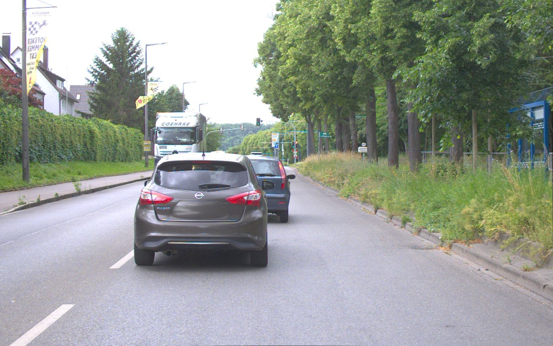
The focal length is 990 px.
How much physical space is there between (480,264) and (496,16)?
9.25 m

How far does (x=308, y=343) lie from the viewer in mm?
8143

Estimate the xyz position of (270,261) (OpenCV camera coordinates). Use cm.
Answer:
(-5, 118, 1277)

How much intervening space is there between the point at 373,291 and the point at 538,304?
6.00 feet

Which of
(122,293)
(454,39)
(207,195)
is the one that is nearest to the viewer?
(122,293)

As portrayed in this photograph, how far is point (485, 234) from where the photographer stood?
15.8 meters

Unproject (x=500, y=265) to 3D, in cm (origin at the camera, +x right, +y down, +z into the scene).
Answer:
(300, 127, 1315)

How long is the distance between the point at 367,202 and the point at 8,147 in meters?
20.0

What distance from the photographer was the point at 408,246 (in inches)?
663

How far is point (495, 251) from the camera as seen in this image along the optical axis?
14662mm

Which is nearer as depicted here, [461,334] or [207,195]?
[461,334]

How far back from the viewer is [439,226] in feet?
61.1

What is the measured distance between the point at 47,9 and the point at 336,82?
15.4 metres

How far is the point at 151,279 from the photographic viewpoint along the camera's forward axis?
1191 cm

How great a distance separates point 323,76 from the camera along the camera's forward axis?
5447 centimetres

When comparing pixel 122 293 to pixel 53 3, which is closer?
pixel 122 293

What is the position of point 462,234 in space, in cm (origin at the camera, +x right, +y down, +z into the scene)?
(307, 105, 1617)

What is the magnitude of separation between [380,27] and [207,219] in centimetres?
1809

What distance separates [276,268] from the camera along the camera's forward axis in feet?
43.4

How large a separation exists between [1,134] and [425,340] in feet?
121

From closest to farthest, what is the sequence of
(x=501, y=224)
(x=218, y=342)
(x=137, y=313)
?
(x=218, y=342) < (x=137, y=313) < (x=501, y=224)

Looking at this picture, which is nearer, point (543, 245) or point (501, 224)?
point (543, 245)

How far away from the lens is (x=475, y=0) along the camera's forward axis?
75.6 ft
